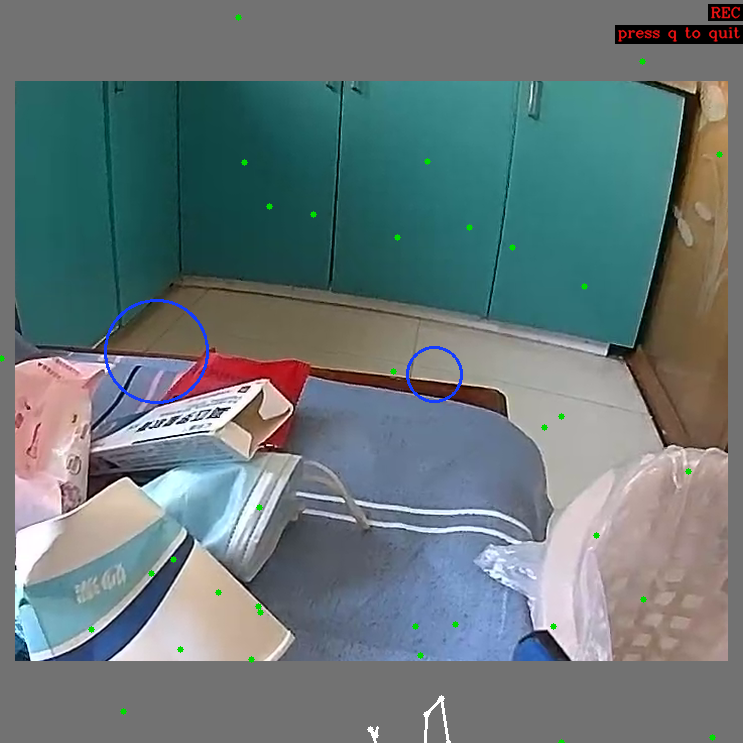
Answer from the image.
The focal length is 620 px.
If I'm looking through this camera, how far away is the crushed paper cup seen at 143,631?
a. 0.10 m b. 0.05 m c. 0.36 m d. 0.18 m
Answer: d
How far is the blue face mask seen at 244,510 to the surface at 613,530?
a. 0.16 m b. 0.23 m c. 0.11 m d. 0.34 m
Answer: a
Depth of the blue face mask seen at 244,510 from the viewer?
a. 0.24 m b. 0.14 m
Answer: a
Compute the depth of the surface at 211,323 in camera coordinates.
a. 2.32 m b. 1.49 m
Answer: b
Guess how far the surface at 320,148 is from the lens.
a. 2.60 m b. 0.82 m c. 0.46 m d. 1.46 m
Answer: d
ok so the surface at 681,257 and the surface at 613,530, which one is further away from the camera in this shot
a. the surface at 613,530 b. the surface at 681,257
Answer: b
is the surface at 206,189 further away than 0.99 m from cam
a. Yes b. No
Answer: a
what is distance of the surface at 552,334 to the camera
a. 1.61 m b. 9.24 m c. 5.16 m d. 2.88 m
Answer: a
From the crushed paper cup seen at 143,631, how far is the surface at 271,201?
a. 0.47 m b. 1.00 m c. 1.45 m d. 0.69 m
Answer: c
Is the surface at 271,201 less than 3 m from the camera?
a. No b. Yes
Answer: b
